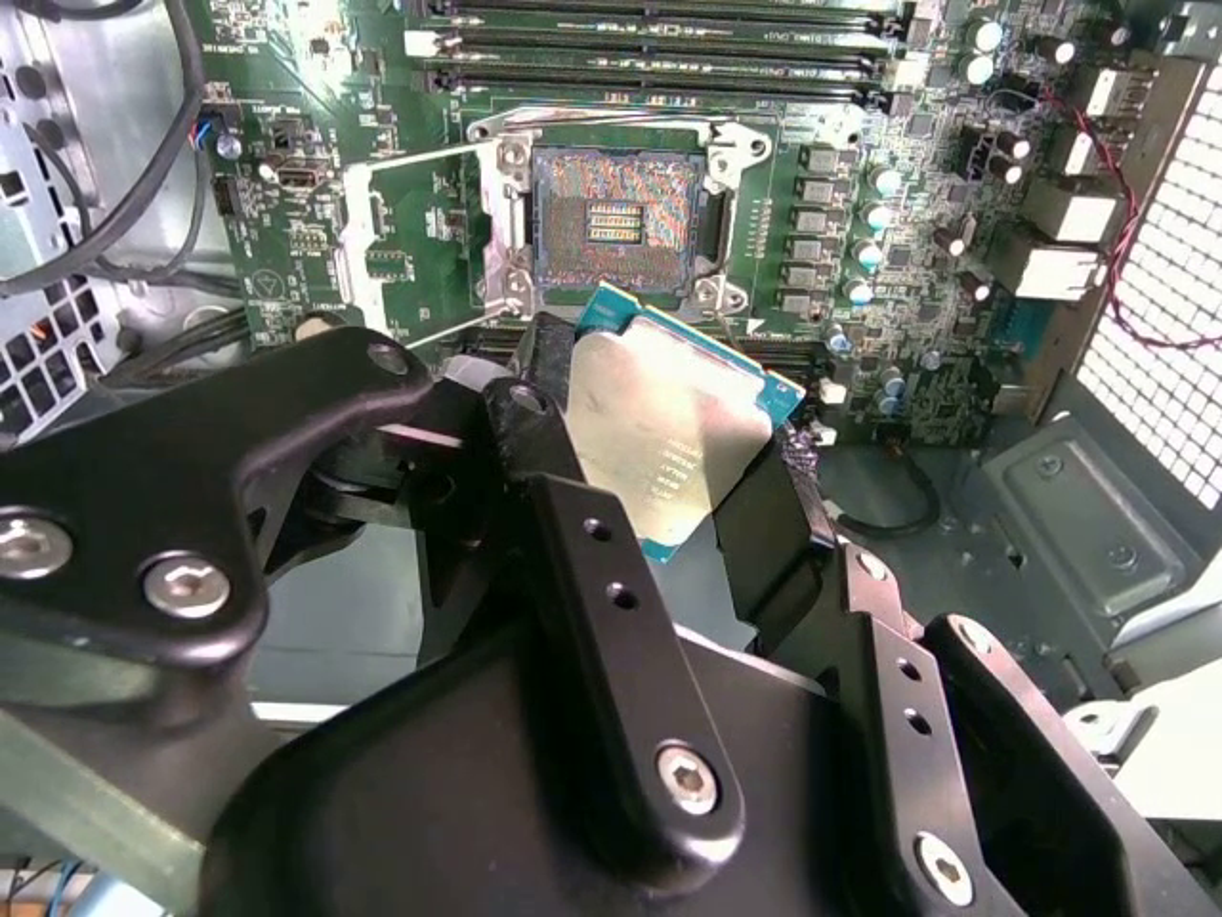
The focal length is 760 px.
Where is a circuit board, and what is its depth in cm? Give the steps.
Location: (443, 163)
Opposite edges: (226, 222), (1014, 222)
Span in the image = 1014 − 226 = 788 px
Actual span ≈ 28.4 cm
Depth = focal length × actual span / span in the image = 760 × 28.4 / 788 = 27.4 cm
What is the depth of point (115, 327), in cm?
31.2
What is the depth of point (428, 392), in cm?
10.7
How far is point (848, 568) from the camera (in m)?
0.115
